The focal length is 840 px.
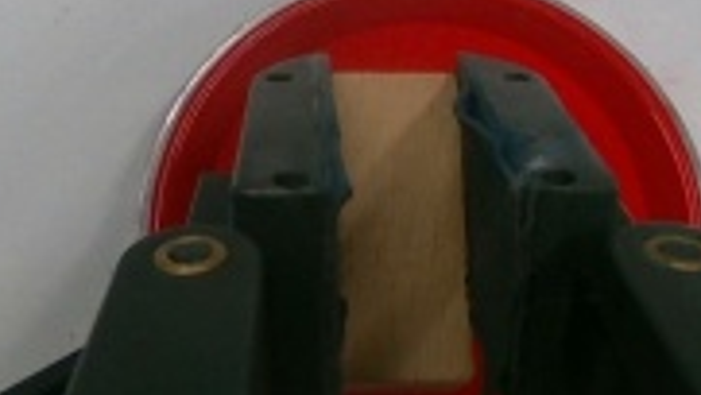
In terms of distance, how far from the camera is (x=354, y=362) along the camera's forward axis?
85 mm

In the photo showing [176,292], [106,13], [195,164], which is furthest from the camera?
[106,13]

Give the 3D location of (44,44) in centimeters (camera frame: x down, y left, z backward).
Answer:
(-2.5, 4.9, -13.5)

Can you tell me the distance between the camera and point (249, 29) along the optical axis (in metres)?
0.119

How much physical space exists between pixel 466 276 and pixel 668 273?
0.022 metres

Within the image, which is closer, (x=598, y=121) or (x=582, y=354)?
(x=582, y=354)

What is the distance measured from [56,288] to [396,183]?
0.063m

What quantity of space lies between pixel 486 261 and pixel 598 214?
0.042 ft

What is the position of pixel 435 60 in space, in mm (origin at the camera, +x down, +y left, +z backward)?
(-20, -12, -123)

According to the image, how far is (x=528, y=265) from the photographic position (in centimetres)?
7.8

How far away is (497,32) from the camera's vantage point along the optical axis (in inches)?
4.84

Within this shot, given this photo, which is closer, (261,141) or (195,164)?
(261,141)

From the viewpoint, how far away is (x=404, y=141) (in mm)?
91

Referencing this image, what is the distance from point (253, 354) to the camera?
0.209 ft

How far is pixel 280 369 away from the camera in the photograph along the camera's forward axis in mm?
81

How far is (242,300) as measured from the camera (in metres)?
0.069

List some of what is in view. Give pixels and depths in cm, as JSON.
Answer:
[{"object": "small wooden block", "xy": [408, 230], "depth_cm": 8.9}]
